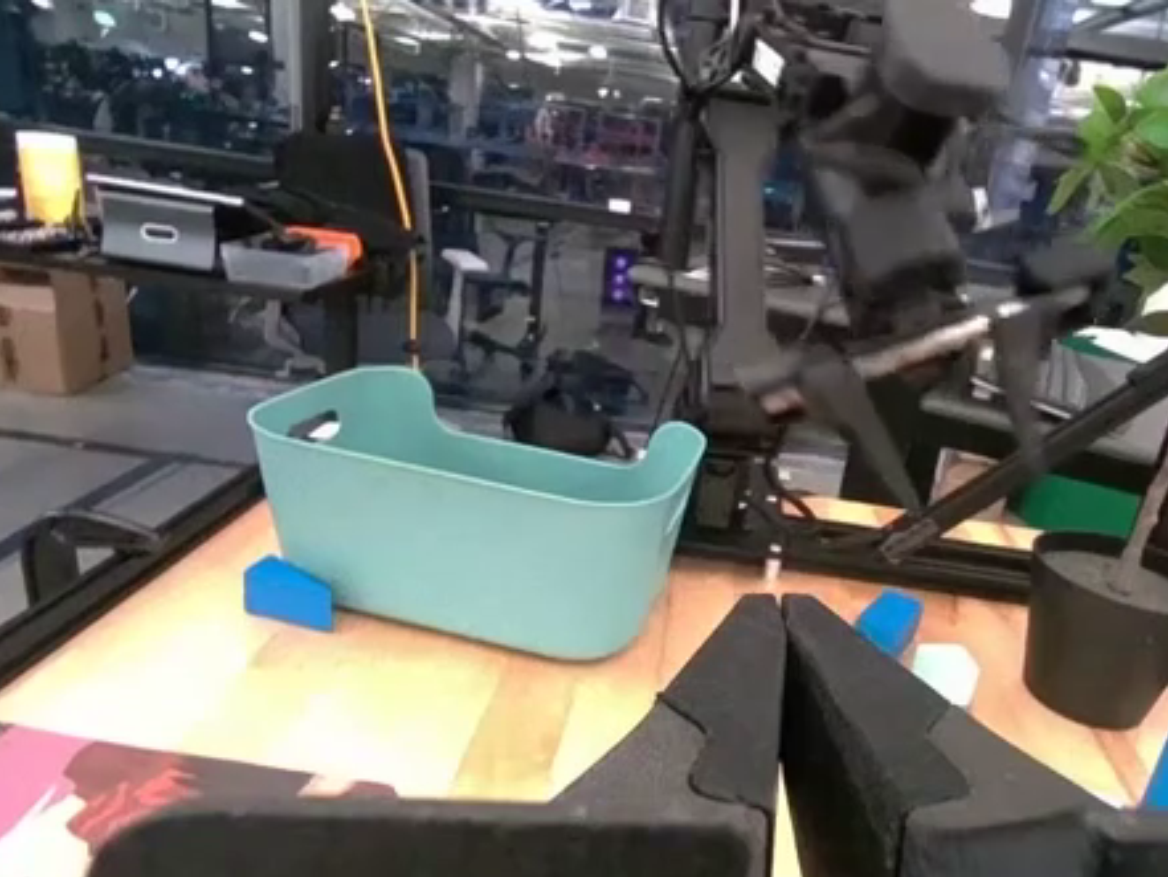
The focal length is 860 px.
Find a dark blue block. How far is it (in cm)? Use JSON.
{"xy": [287, 597], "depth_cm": 52.3}
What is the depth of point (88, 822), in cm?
35.9
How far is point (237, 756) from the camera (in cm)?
41.7
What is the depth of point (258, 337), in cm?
336.7
